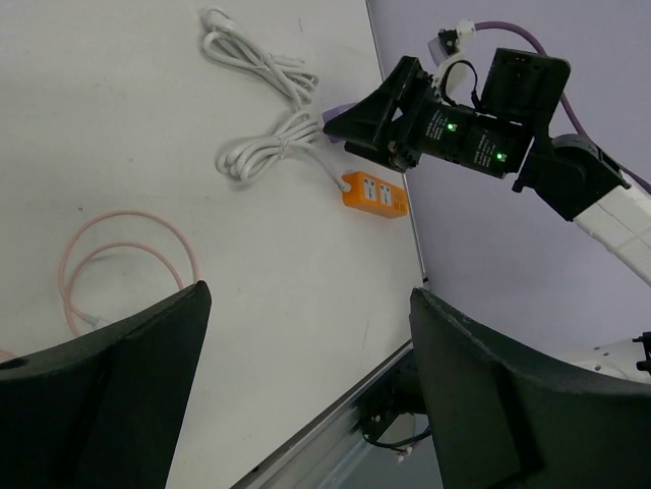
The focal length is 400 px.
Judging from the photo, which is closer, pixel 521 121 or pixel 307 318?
pixel 521 121

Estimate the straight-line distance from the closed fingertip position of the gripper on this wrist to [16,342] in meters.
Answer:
0.24

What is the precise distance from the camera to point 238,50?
1.457 ft

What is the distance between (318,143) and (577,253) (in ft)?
1.66

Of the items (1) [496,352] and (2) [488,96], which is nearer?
(1) [496,352]

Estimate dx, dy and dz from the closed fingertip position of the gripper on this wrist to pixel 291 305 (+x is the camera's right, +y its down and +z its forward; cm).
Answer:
(-3.4, 5.3, 34.0)

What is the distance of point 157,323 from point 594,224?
1.342 feet

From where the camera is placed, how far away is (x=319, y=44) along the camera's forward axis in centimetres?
62.0

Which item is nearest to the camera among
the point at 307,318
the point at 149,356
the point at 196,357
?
the point at 149,356

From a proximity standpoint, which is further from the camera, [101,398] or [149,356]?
[149,356]

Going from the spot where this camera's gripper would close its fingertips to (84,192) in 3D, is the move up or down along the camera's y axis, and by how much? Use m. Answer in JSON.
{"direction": "up", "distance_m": 0.062}

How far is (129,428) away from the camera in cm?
9.1

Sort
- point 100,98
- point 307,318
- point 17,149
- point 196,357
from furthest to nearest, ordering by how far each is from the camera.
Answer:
1. point 307,318
2. point 100,98
3. point 17,149
4. point 196,357

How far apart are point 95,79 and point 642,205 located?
49.4 centimetres

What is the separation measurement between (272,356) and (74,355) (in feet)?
1.26

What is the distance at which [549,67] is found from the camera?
0.36 m

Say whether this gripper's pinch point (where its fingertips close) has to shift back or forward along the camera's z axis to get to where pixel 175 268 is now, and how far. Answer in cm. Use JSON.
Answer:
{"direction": "forward", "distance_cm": 22.0}

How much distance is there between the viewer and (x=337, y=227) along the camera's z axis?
590 mm

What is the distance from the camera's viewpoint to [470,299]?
2.751ft

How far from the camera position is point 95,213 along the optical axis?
319 mm

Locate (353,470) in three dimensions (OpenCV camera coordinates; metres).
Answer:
(0.040, 0.305, 0.540)

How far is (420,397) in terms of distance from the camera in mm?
586

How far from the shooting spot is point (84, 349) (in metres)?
0.09

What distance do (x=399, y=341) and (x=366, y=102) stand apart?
1.371 feet

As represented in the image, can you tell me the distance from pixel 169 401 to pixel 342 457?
48.0 centimetres

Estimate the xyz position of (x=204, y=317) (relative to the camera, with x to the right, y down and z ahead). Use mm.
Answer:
(-44, 26, 146)

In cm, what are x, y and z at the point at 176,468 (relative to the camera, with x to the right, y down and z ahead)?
(-12.9, 19.2, 34.4)
